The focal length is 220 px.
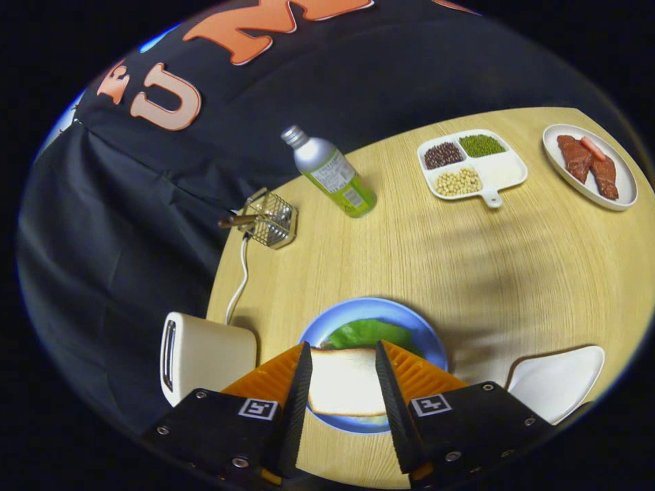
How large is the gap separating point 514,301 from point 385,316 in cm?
15.3

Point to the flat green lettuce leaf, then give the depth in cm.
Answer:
[369, 333], 23.8 cm

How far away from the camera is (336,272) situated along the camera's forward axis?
348 millimetres

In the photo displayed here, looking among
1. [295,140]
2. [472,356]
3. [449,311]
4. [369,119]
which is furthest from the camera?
[369,119]

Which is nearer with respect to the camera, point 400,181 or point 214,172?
point 400,181

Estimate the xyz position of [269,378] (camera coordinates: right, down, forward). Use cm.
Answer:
(-3.1, 7.6, 9.1)

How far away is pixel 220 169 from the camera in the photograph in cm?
79.7

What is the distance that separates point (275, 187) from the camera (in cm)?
88.6

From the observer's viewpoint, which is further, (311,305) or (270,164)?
(270,164)

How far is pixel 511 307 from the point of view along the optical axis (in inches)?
6.60

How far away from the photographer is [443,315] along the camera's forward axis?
0.706 feet

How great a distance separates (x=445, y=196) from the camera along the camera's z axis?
274 millimetres

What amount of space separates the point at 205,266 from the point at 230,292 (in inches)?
19.71

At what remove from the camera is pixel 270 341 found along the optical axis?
358 millimetres

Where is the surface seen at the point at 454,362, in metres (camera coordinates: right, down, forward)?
(0.133, 0.142, 0.178)

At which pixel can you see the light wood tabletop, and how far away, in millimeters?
(512, 273), 184 millimeters

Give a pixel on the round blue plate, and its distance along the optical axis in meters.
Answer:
(427, 334), 0.196 meters

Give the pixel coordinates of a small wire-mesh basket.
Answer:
(271, 219)

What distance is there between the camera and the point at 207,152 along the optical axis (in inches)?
26.37

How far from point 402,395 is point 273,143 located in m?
0.714

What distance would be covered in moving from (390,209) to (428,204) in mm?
64
